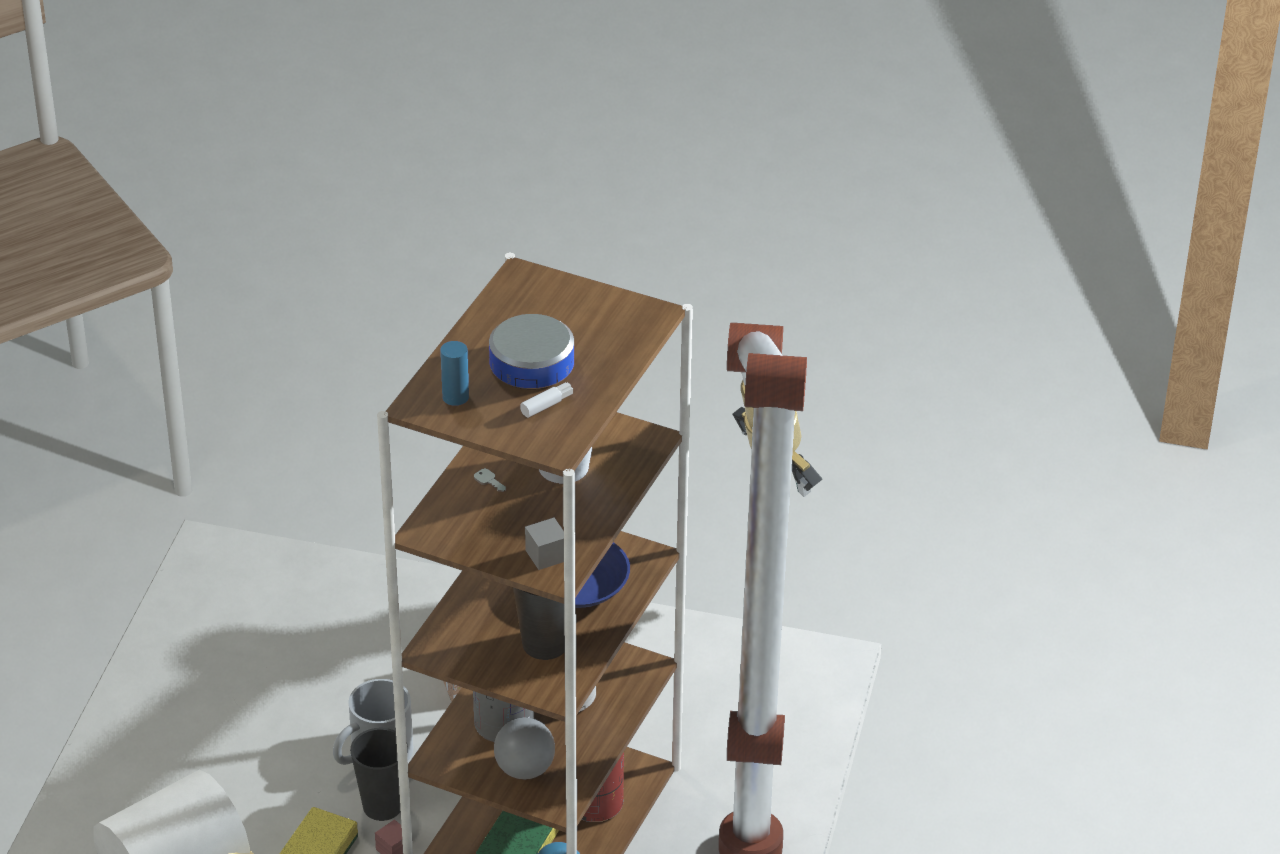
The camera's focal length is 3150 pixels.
Operator: Is the cup at x=377, y=772 nearer the camera than the cylinder at x=454, y=373, or is it the reverse?
A) the cup
B) the cylinder
Robot: B
Operator: Is the ball at x=524, y=748 nearer the camera than the surface at x=873, y=245, or is it the reverse?
A) the surface at x=873, y=245
B) the ball at x=524, y=748
Robot: B
Operator: Is the surface at x=666, y=767 nearer the camera than the surface at x=755, y=61, or is it the reverse?
A) the surface at x=666, y=767
B) the surface at x=755, y=61
Robot: A
Operator: Is the surface at x=1264, y=595 nearer the camera than the surface at x=622, y=759, or is it the reverse?
A) the surface at x=622, y=759
B) the surface at x=1264, y=595
Robot: A
Operator: Is the surface at x=67, y=158 nearer the camera than the key at x=488, y=479, or is it the reverse?
A) the key at x=488, y=479
B) the surface at x=67, y=158
Robot: A
Operator: please estimate depth for the surface at x=737, y=817
A) 12 feet
B) 6 feet
C) 44 feet
D) 23 feet
Robot: A
Operator: Q: distance between the surface at x=622, y=759 and the cylinder at x=454, y=373?
A) 2 feet
B) 1 foot
C) 9 feet
D) 4 feet
Robot: A
